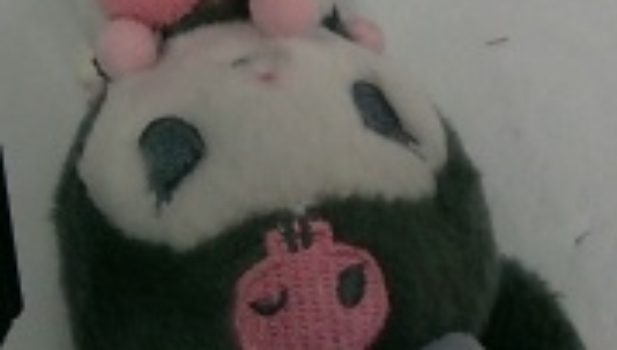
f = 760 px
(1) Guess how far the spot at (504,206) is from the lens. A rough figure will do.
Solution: ~6 in.
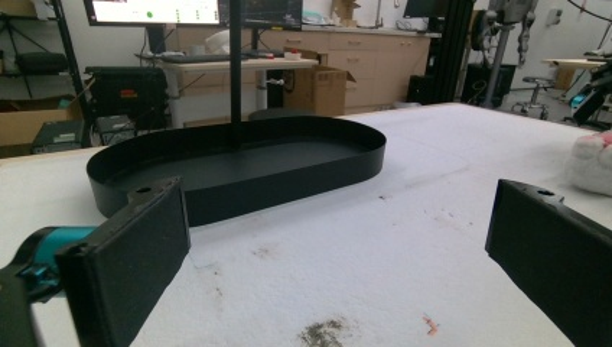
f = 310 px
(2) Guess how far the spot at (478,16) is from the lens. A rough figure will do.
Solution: ~119 in.
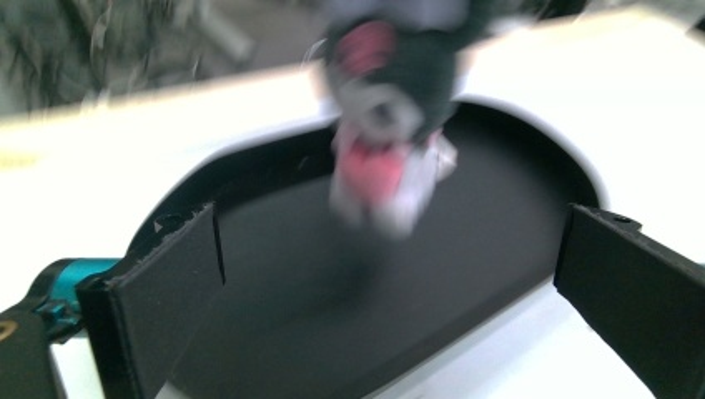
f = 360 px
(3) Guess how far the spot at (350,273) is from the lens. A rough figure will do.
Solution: ~8 in.
